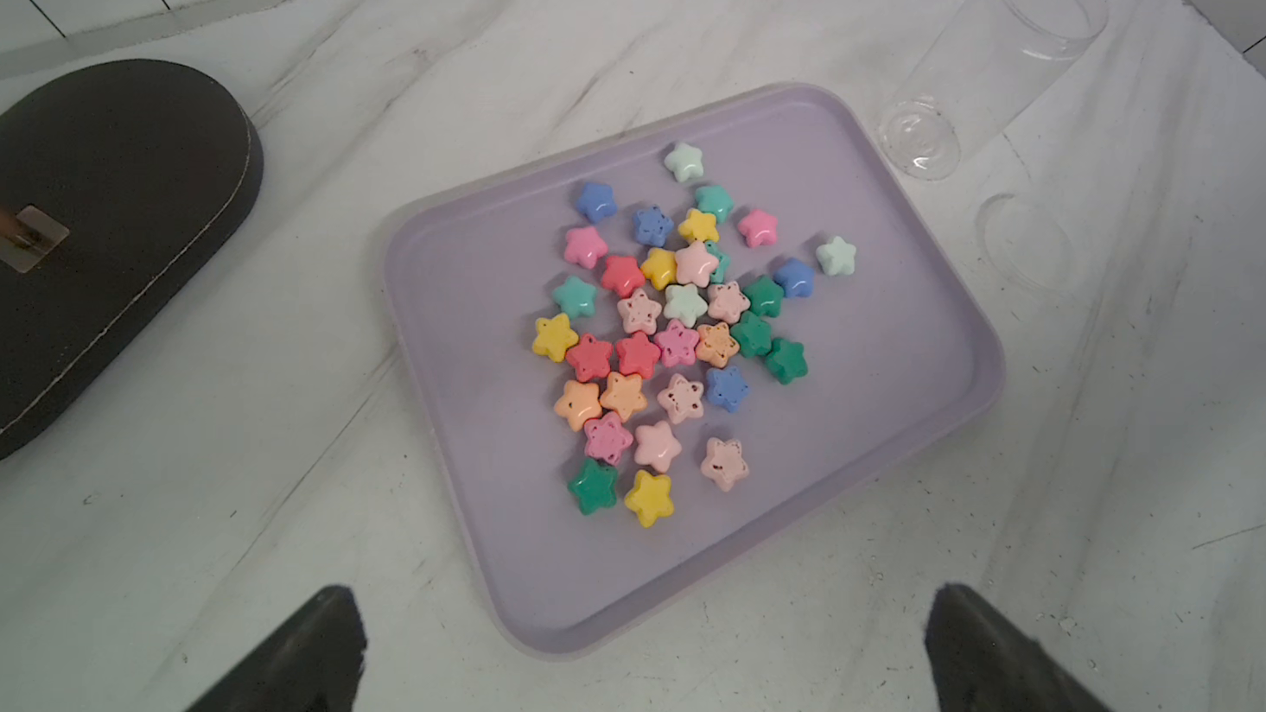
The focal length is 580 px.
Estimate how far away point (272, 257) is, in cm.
29.4
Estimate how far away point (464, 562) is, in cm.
25.9
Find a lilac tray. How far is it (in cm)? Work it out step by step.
Location: (900, 339)
Opposite edges: (443, 463), (900, 190)
Span in the image = √((900 − 443)² + (463 − 190)²) = 532 px
Actual span ≈ 30.8 cm
Depth = focal length × actual span / span in the image = 580 × 30.8 / 532 = 33.6 cm
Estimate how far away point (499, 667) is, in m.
0.248
